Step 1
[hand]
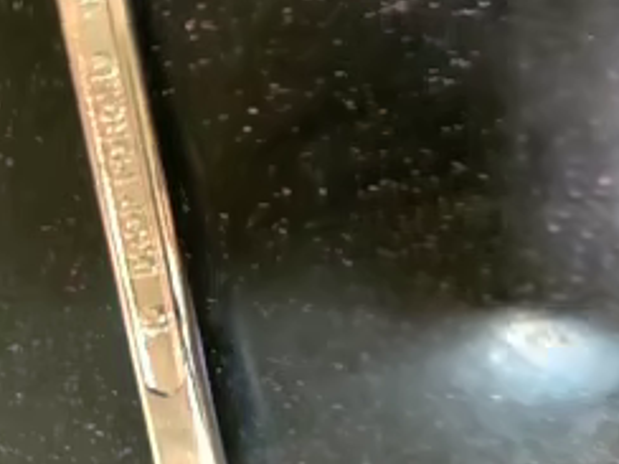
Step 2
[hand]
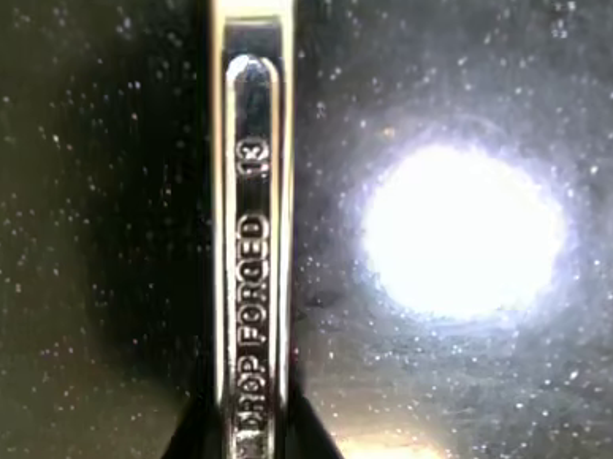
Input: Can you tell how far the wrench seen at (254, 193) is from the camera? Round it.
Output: about 0.08 m
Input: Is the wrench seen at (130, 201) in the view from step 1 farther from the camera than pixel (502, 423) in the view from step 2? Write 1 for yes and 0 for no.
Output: 1
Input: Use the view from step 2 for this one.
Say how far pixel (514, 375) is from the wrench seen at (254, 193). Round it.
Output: about 0.06 m
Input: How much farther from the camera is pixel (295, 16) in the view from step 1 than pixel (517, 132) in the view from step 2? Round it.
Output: 0.05 m
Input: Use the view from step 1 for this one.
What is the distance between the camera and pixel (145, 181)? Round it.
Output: about 0.14 m
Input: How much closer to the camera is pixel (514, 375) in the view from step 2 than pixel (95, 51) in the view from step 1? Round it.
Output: 0.04 m
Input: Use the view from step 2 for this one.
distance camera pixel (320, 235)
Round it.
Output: about 0.09 m
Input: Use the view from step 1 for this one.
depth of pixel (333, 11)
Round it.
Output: about 0.13 m
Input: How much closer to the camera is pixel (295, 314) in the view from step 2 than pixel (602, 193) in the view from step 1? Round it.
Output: 0.05 m
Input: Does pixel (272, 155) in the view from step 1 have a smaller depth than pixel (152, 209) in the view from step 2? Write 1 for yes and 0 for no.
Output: 0
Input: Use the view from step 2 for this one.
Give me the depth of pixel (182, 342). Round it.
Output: about 0.09 m
